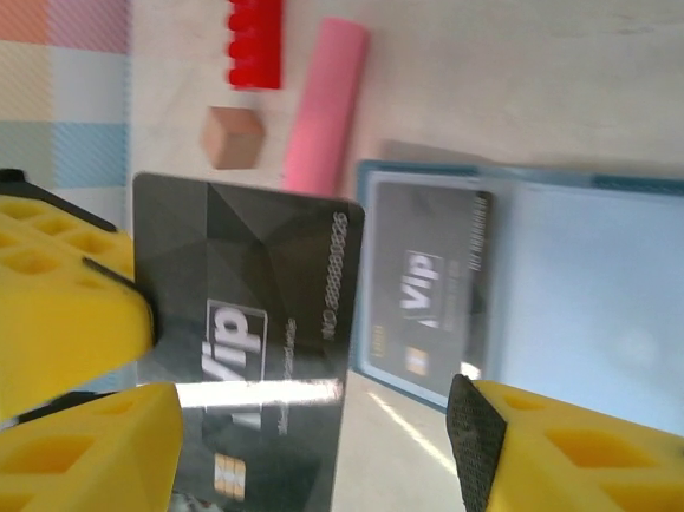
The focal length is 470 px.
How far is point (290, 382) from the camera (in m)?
0.10
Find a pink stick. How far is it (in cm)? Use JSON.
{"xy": [326, 105], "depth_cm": 21.8}
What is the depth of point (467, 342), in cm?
17.9
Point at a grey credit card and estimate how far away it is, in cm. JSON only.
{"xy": [424, 288], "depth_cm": 19.0}
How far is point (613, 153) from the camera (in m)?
0.14
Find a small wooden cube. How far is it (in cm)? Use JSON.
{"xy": [230, 136], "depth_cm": 28.8}
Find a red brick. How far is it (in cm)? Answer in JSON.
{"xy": [258, 32], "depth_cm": 26.8}
